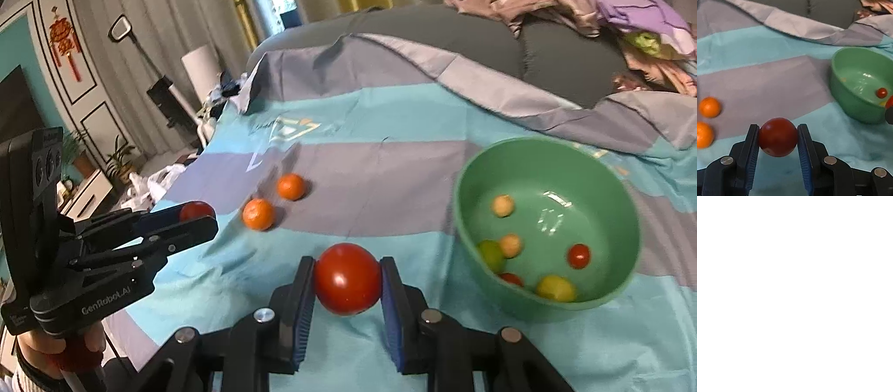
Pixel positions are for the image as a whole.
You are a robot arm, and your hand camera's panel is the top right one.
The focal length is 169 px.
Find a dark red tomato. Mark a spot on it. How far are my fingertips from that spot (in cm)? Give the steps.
Where the fingertips would meet: pixel (779, 129), depth ≈ 13.1 cm
Dark red tomato: pixel (778, 136), depth ≈ 10.5 cm
Ahead = object depth - fingertip depth = 10.5 - 13.1 = -2.6 cm
Right of the fingertips ≈ -0.1 cm
Down from the fingertips ≈ -0.2 cm
Total distance = √(ahead² + right² + down²) = √((-2.6)² + (-0.1)² + (-0.2)²) = 2.6 cm
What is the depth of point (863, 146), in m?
0.244
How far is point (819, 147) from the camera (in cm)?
9.1
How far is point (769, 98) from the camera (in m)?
0.346
